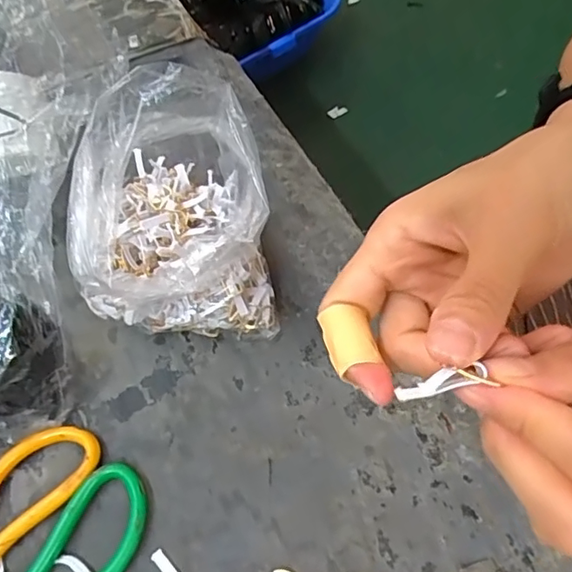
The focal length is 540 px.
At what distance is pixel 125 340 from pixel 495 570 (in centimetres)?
27.4

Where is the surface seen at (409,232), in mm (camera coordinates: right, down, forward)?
(45, -20, 197)

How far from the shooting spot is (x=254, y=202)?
0.35 meters

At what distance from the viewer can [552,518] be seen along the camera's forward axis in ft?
0.47

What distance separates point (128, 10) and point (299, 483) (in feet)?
1.53

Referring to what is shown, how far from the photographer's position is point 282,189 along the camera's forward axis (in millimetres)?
436

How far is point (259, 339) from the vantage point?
1.239 ft

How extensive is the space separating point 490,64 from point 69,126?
5.003ft

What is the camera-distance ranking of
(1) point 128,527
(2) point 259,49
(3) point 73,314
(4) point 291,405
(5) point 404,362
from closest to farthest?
(5) point 404,362, (1) point 128,527, (4) point 291,405, (3) point 73,314, (2) point 259,49

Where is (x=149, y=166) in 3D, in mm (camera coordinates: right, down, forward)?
(-99, -87, 392)

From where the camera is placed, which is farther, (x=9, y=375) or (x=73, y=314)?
(x=73, y=314)

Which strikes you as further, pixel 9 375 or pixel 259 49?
pixel 259 49

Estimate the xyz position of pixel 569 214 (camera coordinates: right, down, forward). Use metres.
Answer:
(0.092, -0.023, 0.175)

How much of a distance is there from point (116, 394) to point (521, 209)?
0.939 feet

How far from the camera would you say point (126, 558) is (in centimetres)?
30.7

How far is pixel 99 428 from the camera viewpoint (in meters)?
0.35

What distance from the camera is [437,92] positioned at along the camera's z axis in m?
1.57

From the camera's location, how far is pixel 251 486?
0.33 metres

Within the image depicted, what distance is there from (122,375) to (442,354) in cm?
27.0

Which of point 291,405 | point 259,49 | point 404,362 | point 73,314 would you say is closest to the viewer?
point 404,362

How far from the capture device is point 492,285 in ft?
0.55

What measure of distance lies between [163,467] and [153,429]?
2.6 centimetres

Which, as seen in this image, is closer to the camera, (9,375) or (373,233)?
(373,233)
